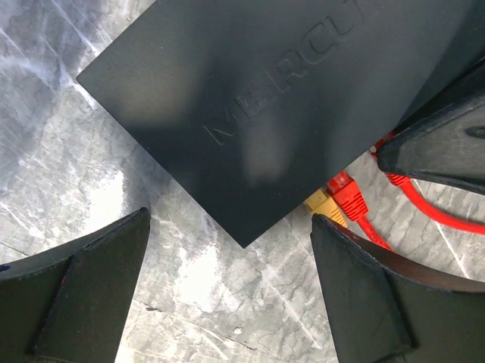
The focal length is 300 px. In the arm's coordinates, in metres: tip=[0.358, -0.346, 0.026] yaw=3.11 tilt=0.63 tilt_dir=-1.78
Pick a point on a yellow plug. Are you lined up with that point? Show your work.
Yellow plug: at (320, 203)
Going straight down, the gripper lands at: (229, 218)
Offset right in the image ≈ 0.045 m
Offset up in the image ≈ 0.008 m
Image right, in the arm's axes = (cos(yaw), sin(yaw)) = (cos(3.11), sin(3.11)) = (-1.000, 0.032)
Image up, in the arm's axes = (-sin(yaw), cos(yaw)) = (-0.032, -1.000)
Move = offset right · image right + offset up · image up = 0.045 · (-1.000, 0.032) + 0.008 · (-0.032, -1.000) = (-0.045, -0.007) m
Goal = tip + move = (0.358, -0.346) + (-0.045, -0.007) = (0.313, -0.353) m
Distance to move = √((-0.045)² + (-0.007)²) = 0.046 m
Lined up (within 0.02 m)? 0.046 ≥ 0.02, so no
